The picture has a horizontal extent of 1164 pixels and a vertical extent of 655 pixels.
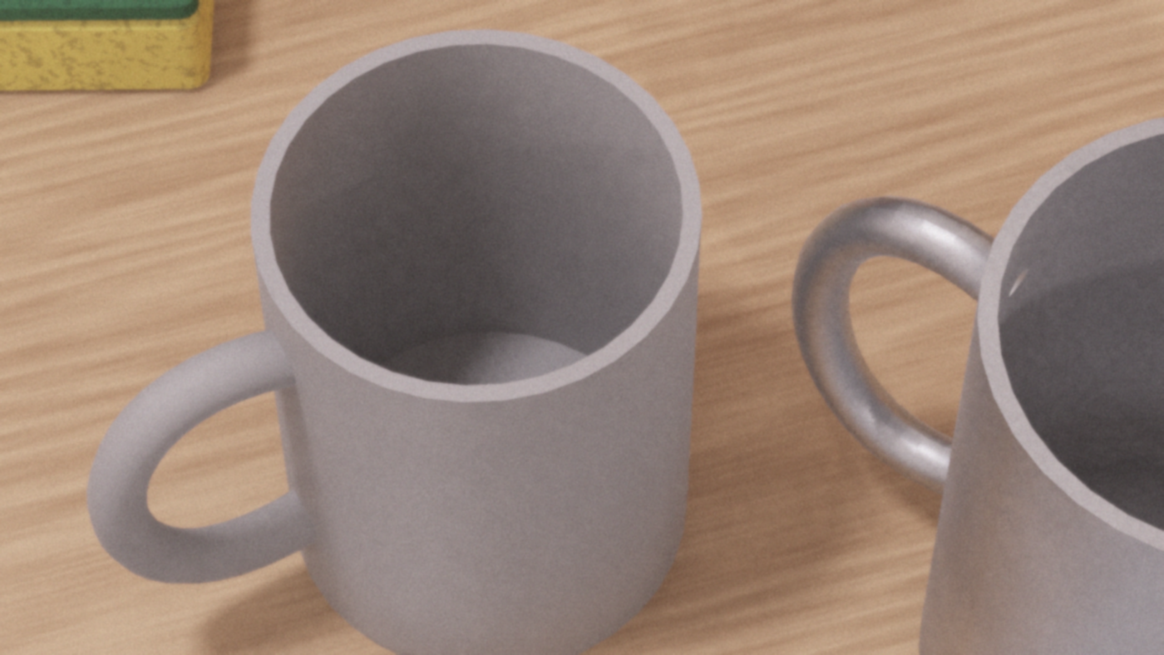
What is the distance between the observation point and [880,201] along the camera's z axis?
55.6cm

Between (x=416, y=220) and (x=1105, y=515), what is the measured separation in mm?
157

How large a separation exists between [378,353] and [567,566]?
0.074 meters

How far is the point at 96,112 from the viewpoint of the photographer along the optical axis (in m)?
0.679

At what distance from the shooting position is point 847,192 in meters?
0.668

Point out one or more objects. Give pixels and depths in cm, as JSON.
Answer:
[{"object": "mug", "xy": [1068, 381], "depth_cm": 59.9}]

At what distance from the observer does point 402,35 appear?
2.260 feet

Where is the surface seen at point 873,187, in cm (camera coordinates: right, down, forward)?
(5.7, -2.7, 66.9)

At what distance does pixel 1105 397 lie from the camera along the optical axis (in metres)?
0.609

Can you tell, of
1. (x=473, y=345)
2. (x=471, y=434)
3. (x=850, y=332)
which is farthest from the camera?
(x=473, y=345)

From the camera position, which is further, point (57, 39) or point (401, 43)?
point (57, 39)

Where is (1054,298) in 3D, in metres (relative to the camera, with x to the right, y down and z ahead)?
(0.078, -0.005, 0.570)

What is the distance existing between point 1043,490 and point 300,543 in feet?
0.487

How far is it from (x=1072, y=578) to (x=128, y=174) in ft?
0.759

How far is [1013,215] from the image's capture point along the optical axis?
20.97 inches

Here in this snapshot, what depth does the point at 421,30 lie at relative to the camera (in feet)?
2.263

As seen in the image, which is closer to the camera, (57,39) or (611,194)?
(611,194)

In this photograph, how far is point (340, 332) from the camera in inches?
24.45
